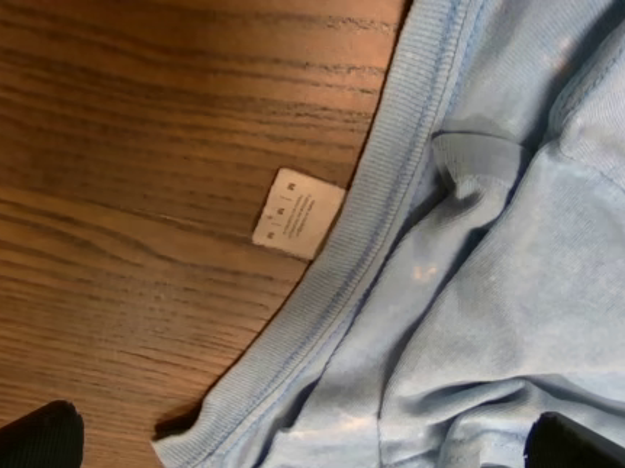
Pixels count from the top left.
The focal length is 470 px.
**Question:** Which side should the gripper move toward to increase its distance from the cloth at (535, 281)?
**Answer:** left

**Question:** Which horizontal direction does the white label take toward the cloth at (535, 281) in this image, right or left?
**Answer:** right

**Question:** To reach the white label, which vertical direction in the picture must the cloth at (535, 281) travel?
**Answer:** up

